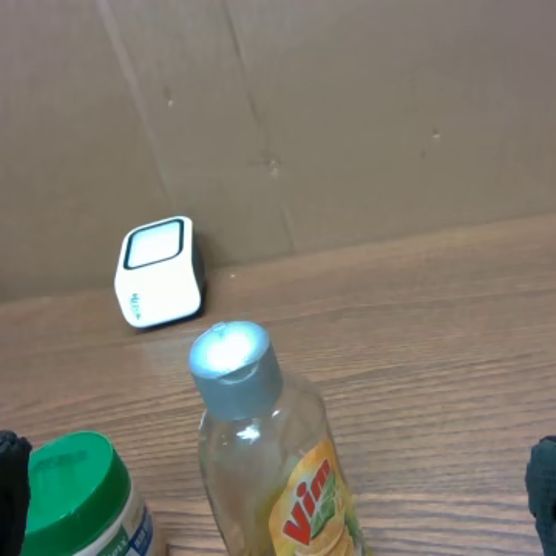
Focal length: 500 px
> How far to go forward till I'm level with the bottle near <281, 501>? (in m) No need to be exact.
Still 0.06 m.
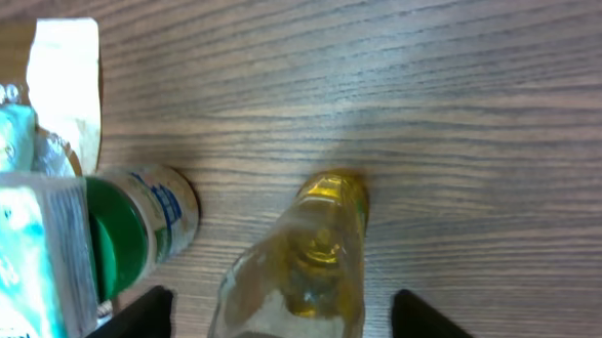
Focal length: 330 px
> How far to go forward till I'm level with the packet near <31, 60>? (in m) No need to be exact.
Still 0.16 m.
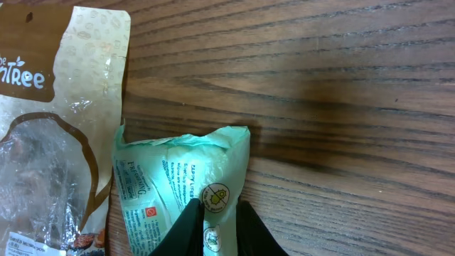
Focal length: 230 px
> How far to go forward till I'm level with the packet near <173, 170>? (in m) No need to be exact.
Still 0.02 m.
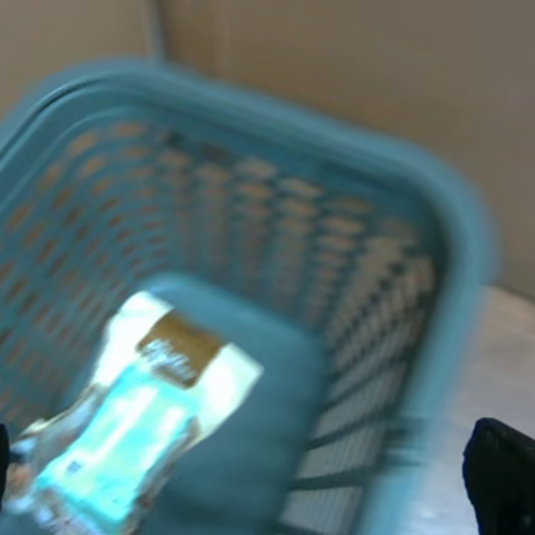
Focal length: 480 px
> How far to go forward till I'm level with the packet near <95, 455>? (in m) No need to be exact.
Still 0.22 m.
